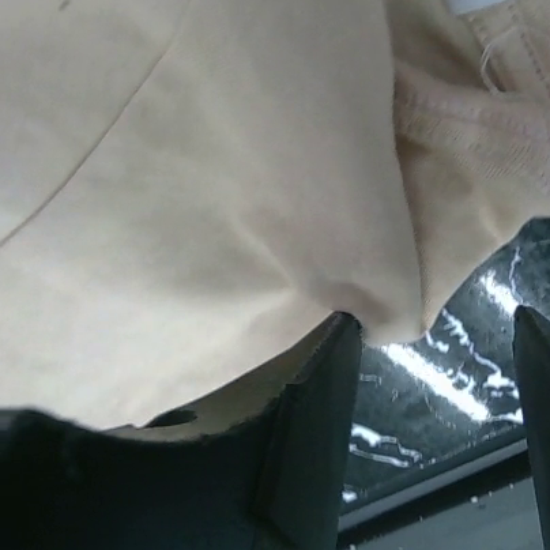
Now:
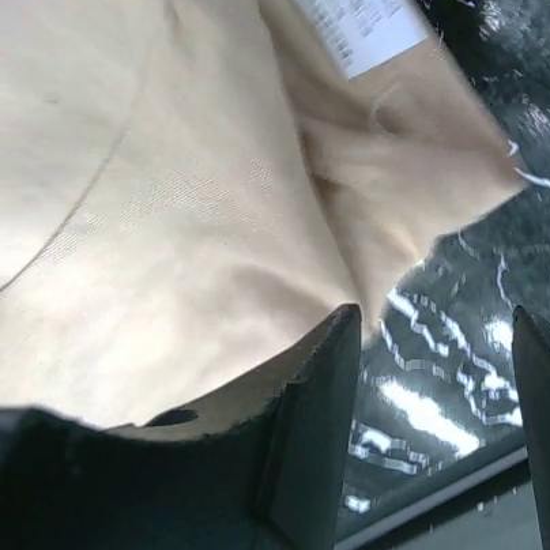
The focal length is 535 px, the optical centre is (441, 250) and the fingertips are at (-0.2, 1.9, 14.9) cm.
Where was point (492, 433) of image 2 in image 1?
[491, 430]
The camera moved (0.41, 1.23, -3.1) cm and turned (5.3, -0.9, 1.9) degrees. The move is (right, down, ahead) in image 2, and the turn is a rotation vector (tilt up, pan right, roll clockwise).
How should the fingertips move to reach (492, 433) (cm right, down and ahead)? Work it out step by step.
Same point in image 1: (491, 430)
Lens distortion: small
With the camera's turn undone = (491, 430) rotated by (-5.3, 0.9, -1.9) degrees = (508, 485)
Shift in y = 485 - 433 = 52 px
Pixels from centre = 485 - 250 = 235 px
Depth = (focal length * move down - pixels from centre * move ahead) / shift = (535 * 1.23 - 235 * (-3.1)) / 52 = (658.05 - (-728.5)) / 52 = 1386.55 / 52 = 26.7 cm
Right of the camera = (x - centre x) * depth / focal length = (492 - 441) * 26.7 / 535 = 2.5 cm
Down from the camera = (y - centre y) * depth / focal length = (433 - 250) * 26.7 / 535 = 9.1 cm
Offset = (right, down, depth) - fingertips = (2.5, 9.1, 26.7) - (-0.2, 1.9, 14.9) = (2.7, 7.2, 11.8) cm
Between the fingers? no
